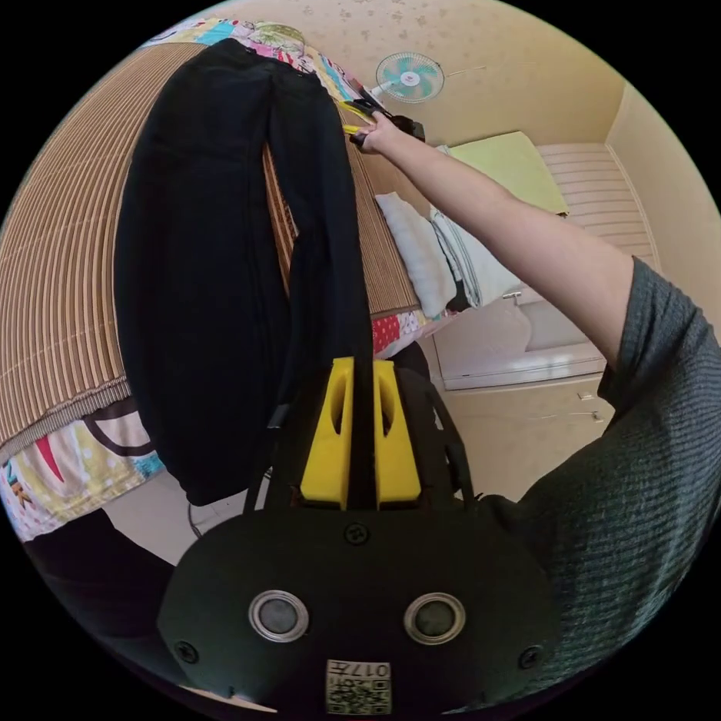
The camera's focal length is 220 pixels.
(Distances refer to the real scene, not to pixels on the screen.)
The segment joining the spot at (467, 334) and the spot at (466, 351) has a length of 0.19 metres.
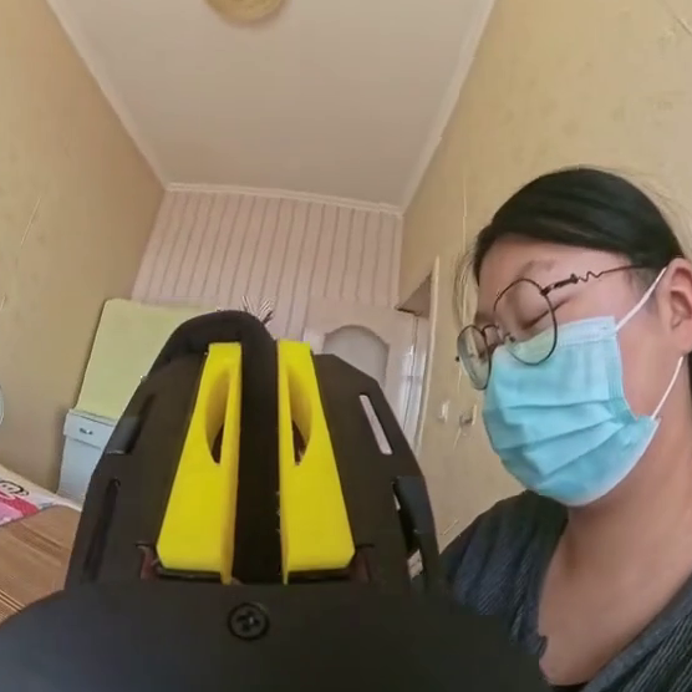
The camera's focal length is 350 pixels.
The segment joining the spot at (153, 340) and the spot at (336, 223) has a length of 1.79 metres.
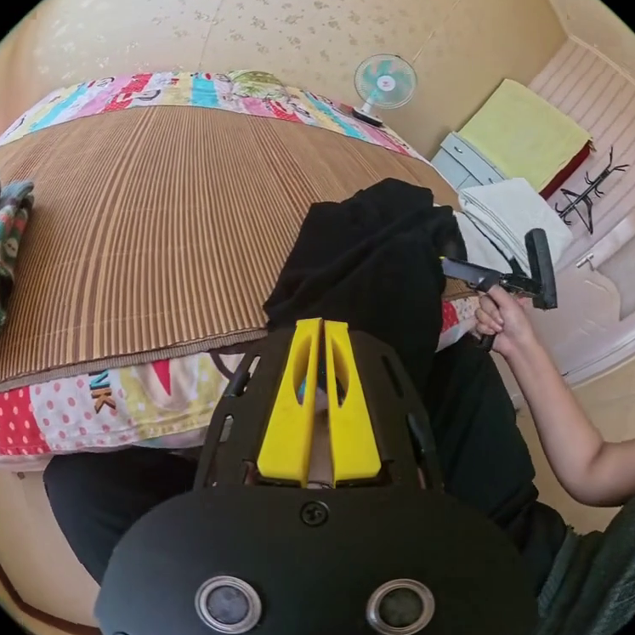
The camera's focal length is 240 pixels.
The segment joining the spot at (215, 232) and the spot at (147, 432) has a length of 0.26 metres.
